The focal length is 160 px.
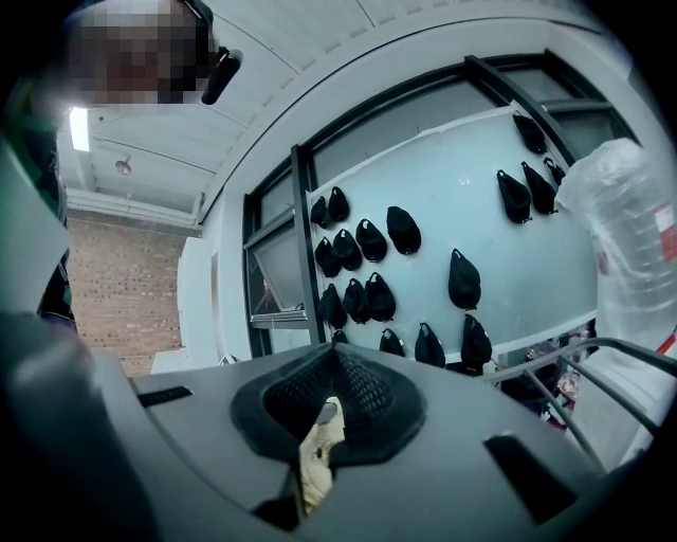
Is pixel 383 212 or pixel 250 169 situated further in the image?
pixel 250 169

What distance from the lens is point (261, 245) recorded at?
1601mm

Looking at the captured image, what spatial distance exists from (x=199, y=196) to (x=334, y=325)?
2650 millimetres

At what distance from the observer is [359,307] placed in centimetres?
83.2

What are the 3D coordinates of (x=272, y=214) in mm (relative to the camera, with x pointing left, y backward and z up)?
(712, -1729, 588)

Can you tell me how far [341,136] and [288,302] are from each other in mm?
1712

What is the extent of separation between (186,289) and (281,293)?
921mm

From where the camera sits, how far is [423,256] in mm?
746

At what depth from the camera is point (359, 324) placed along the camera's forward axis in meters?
0.918

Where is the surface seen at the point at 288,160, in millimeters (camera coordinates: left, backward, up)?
(475, -1447, 1084)

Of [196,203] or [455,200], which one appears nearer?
[455,200]

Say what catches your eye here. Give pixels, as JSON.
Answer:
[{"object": "pale scrap", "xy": [315, 467]}]

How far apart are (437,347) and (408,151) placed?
3.584 ft

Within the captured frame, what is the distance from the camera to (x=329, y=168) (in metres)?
1.284

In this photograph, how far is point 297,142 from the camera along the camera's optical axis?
1280 millimetres

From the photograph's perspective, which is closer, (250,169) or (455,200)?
(455,200)

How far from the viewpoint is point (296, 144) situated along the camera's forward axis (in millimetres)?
1301

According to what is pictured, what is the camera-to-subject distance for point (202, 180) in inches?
66.14
